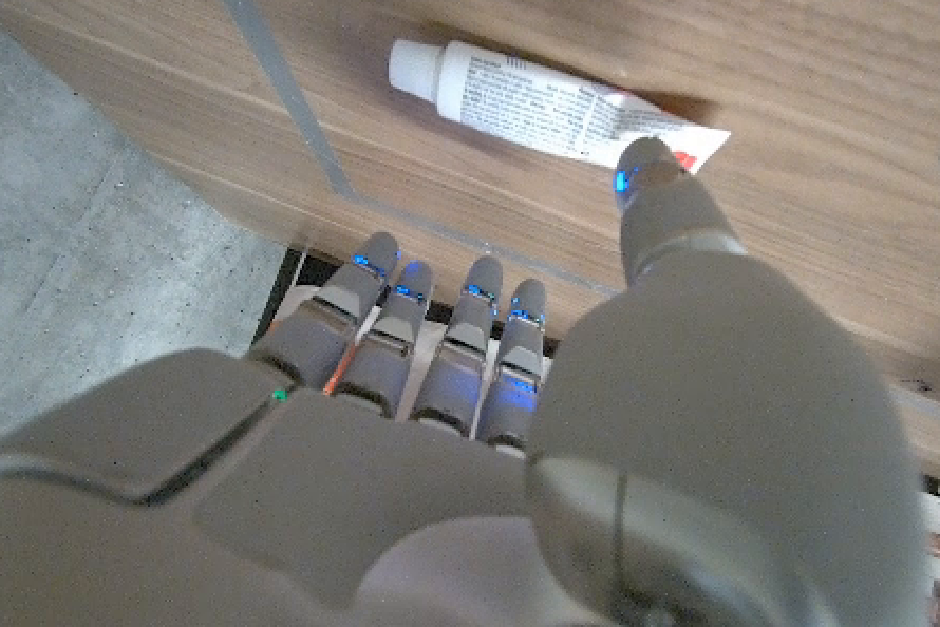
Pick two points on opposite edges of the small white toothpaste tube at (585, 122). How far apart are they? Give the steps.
Real span ≈ 11.8 cm
Opposite edges: (389, 61), (705, 160)
Span in the image = √((705 - 389)² + (160 - 61)²) = 331 px
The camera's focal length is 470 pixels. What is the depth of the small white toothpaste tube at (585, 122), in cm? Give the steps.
Depth = focal length × real span / span in the image = 470 × 11.8 / 331 = 16.8 cm
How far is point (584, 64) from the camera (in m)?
0.16
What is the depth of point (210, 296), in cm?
62.5
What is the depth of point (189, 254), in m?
0.56
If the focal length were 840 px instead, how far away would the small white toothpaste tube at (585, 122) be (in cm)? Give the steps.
Depth = focal length × real span / span in the image = 840 × 11.8 / 331 = 29.9 cm
